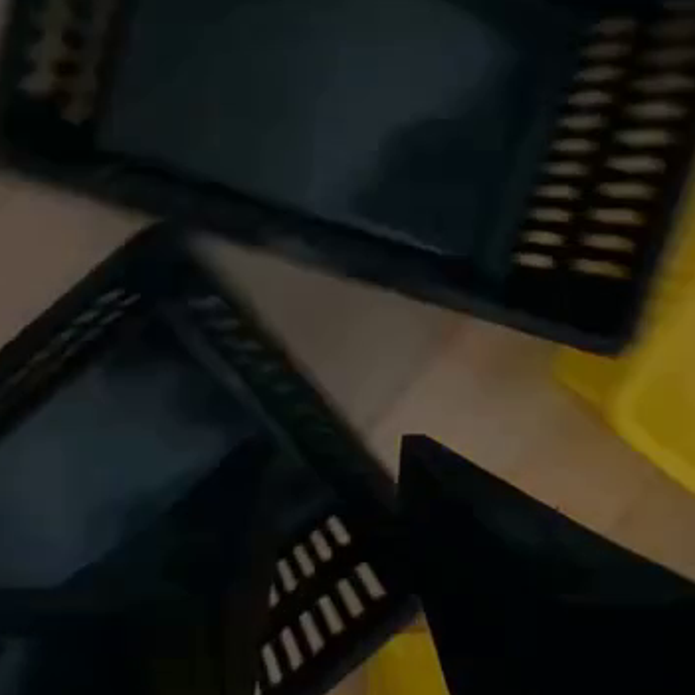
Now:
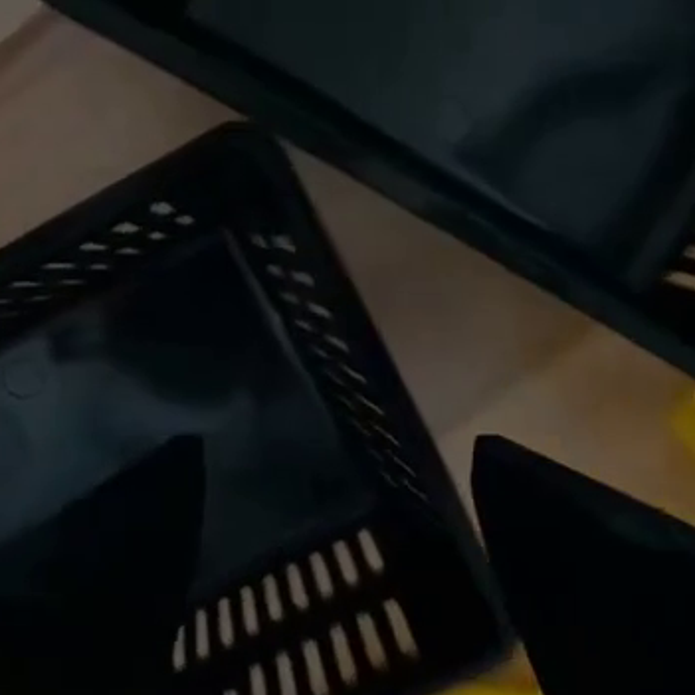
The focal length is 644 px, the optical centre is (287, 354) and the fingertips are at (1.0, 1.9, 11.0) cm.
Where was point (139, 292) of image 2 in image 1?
[109, 361]
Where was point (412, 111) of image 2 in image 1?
[294, 178]
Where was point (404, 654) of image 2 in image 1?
[376, 600]
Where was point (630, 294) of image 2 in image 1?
[490, 279]
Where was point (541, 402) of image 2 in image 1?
[447, 383]
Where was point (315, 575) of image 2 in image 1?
[298, 562]
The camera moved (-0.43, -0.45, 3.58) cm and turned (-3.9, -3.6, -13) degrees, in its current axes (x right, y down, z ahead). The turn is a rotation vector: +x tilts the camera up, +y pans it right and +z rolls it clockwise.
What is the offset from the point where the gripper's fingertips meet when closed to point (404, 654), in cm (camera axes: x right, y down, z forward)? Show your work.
Same point in image 1: (376, 600)
Lens distortion: small
With the camera's turn undone = (376, 600) rotated by (3.9, 3.6, 13) degrees = (363, 571)
Parallax in y = 571 - 654 = -83 px
Pixels from centre = 571 - 354 = 217 px
Depth = (focal length × move down - pixels from centre × move ahead) / parallax = (644 × (-0.45) - 217 × 3.58) / (-83) = (-289.8 - 776.86) / (-83) = -1066.66 / (-83) = 12.9 cm
Right of the camera = (x - centre x) × depth / focal length = (404 - 287) × 12.9 / 644 = 2.3 cm
Down from the camera = (y - centre y) × depth / focal length = (654 - 354) × 12.9 / 644 = 6.0 cm
From the fingertips = (right, down, depth) - fingertips = (2.3, 6.0, 12.9) - (1.0, 1.9, 11.0) = (1.3, 4.1, 1.9) cm
Between the fingers? no
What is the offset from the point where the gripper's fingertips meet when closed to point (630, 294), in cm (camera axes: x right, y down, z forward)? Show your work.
Same point in image 1: (490, 279)
Lens distortion: small
With the camera's turn undone = (490, 279) rotated by (3.9, 3.6, 13) degrees = (554, 286)
Parallax in x = 554 - 630 = -76 px
Pixels from centre = 554 - 287 = 267 px
Depth = (focal length × move right - pixels from centre × move ahead) / parallax = (644 × (-0.43) - 267 × 3.58) / (-76) = (-276.92 - 955.86) / (-76) = -1232.78 / (-76) = 16.2 cm
Right of the camera = (x - centre x) × depth / focal length = (630 - 287) × 16.2 / 644 = 8.6 cm
Down from the camera = (y - centre y) × depth / focal length = (294 - 354) × 16.2 / 644 = -1.5 cm
From the fingertips = (right, down, depth) - fingertips = (8.6, -1.5, 16.2) - (1.0, 1.9, 11.0) = (7.6, -3.4, 5.2) cm
Between the fingers? no
